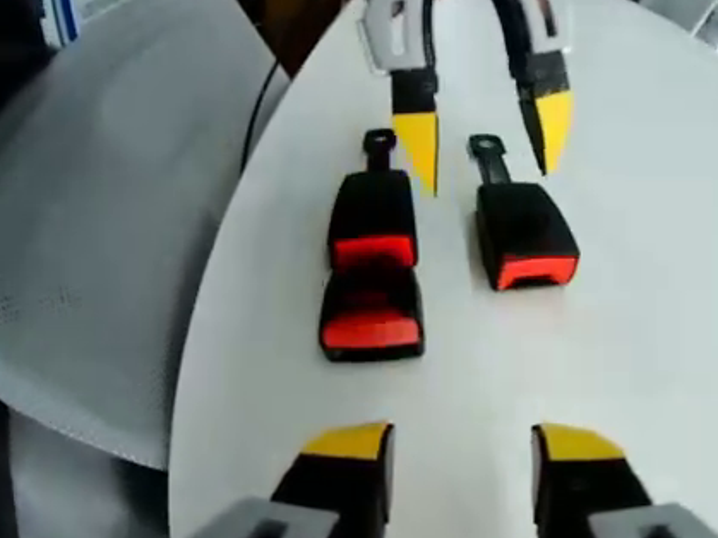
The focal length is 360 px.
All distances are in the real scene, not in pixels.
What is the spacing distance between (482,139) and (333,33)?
41.9 cm

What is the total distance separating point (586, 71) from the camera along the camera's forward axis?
0.372 metres

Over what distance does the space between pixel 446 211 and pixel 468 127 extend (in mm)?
114

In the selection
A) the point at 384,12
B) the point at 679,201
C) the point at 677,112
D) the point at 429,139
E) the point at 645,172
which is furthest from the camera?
the point at 677,112

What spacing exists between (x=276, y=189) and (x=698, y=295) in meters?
0.319

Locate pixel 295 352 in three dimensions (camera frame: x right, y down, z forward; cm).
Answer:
(-3.5, 4.4, 19.1)

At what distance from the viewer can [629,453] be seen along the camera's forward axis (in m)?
0.123

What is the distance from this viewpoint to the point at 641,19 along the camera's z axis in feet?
2.211

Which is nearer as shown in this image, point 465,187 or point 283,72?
point 465,187

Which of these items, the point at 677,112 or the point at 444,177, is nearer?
the point at 444,177

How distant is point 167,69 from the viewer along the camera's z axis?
9.58 inches

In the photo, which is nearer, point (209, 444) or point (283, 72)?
point (209, 444)

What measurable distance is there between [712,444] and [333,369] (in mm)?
216

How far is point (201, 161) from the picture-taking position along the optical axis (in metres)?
0.289

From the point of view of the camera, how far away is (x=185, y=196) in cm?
26.9

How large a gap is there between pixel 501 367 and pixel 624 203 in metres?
0.173

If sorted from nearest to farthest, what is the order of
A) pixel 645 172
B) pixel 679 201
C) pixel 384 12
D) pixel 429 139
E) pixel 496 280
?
1. pixel 384 12
2. pixel 429 139
3. pixel 496 280
4. pixel 679 201
5. pixel 645 172

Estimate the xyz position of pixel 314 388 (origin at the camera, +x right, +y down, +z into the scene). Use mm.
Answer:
(-24, 60, 178)

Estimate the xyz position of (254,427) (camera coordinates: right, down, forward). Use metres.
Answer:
(-0.057, 0.079, 0.169)

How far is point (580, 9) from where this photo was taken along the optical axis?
2.139ft

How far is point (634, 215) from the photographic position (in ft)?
0.691

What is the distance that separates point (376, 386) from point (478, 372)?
5.2cm

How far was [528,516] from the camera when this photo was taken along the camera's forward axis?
12.1 cm
